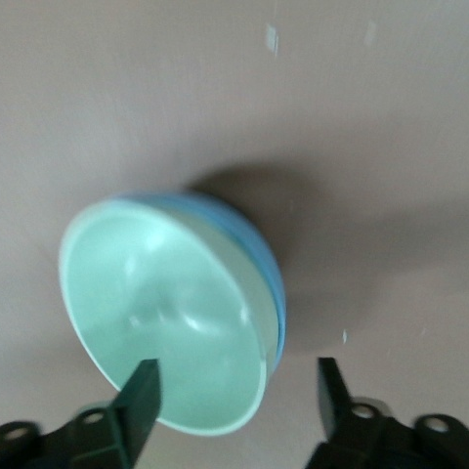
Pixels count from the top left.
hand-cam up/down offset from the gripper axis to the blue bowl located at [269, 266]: 3.9 cm up
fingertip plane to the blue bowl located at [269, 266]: 4.3 cm
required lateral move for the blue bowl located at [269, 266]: right
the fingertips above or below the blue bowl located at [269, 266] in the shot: below
